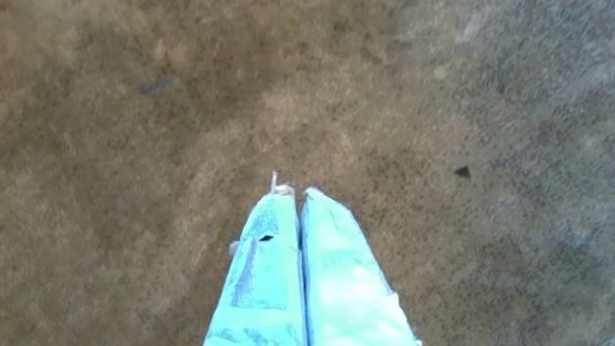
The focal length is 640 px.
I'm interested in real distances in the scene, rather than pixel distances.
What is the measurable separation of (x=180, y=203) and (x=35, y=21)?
21.1cm

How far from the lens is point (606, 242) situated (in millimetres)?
619

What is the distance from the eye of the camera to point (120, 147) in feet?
1.848

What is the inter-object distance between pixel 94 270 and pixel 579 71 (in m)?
0.485

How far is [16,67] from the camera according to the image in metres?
0.557

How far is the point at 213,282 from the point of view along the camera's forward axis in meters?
0.563

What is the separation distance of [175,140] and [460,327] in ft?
1.033

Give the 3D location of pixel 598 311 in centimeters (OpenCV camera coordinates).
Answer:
(27.0, 13.1, 61.2)

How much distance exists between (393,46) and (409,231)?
171mm

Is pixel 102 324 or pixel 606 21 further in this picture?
pixel 606 21

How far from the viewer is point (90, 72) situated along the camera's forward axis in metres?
0.566

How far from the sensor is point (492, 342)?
1.951ft

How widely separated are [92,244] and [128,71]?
16.0 cm

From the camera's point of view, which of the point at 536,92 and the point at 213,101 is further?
the point at 536,92

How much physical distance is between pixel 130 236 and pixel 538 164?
15.09 inches

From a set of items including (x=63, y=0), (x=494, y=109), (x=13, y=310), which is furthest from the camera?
(x=494, y=109)

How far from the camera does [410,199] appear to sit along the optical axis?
597 mm

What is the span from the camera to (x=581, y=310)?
1.999 ft

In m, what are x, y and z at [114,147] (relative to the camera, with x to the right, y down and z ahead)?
(-0.177, -0.023, 0.562)

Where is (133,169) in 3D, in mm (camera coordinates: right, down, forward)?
(-160, -3, 563)

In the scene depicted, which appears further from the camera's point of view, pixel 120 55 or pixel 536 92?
pixel 536 92

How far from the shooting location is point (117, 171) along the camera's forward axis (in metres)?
0.561

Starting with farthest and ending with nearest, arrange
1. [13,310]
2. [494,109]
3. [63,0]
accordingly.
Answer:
[494,109] → [63,0] → [13,310]
